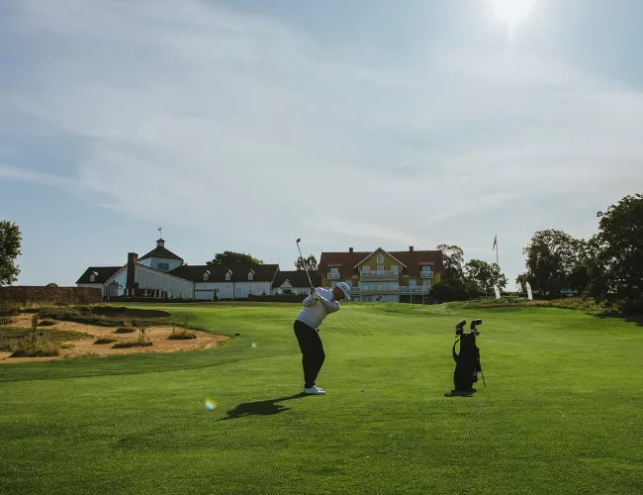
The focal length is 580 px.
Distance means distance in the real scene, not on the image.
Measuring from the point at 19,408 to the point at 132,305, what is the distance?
2118 inches

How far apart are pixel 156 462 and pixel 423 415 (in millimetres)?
3726

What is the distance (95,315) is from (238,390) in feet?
113

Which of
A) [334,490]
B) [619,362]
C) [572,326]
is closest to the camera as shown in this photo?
[334,490]

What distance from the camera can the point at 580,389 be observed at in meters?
10.2

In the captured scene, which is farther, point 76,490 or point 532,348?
point 532,348

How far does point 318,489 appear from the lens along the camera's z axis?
5285mm

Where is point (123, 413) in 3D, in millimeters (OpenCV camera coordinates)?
(-2932, 2449, 8562)

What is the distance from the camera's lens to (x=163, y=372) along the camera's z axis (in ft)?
52.9

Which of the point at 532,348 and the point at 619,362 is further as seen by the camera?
the point at 532,348

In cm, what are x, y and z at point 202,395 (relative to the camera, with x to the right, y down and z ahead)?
(-215, 266, 1044)

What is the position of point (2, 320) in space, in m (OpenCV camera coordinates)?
(-20.43, 4.66, 37.09)

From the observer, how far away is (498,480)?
5.46 m

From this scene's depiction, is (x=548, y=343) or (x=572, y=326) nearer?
(x=548, y=343)

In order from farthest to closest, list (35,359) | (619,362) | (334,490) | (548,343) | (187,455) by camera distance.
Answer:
1. (548,343)
2. (35,359)
3. (619,362)
4. (187,455)
5. (334,490)

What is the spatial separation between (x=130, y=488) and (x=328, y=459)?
199 cm

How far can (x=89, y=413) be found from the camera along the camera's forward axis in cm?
859

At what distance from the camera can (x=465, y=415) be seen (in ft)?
26.3

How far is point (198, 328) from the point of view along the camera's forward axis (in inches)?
1411

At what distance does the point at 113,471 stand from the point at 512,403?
5.91 m

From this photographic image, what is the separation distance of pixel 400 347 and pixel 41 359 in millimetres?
13445

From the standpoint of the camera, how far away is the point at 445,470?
574cm

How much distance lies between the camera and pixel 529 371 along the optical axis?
1334cm
